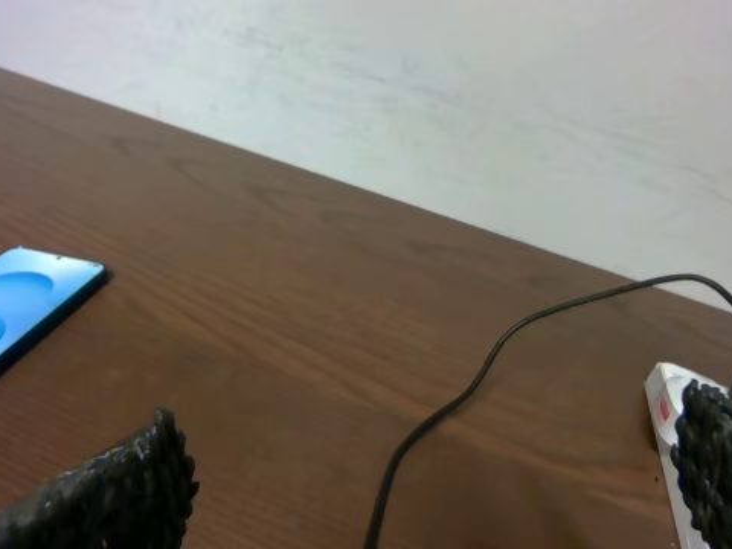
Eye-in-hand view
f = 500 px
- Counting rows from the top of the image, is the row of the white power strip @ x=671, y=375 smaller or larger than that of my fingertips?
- Smaller.
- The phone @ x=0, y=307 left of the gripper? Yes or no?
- Yes.
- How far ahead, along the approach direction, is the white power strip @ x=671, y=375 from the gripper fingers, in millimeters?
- About 241 millimeters.
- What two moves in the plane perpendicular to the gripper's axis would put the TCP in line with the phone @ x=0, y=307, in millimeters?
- Left 271 millimeters / down 80 millimeters.
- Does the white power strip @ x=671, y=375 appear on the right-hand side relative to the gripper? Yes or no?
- Yes.
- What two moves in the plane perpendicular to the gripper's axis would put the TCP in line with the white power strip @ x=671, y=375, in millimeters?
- Right 193 millimeters / down 158 millimeters.
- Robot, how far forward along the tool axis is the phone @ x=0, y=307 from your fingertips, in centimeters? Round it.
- About 20 centimeters.
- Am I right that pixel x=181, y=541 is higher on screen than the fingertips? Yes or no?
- No.
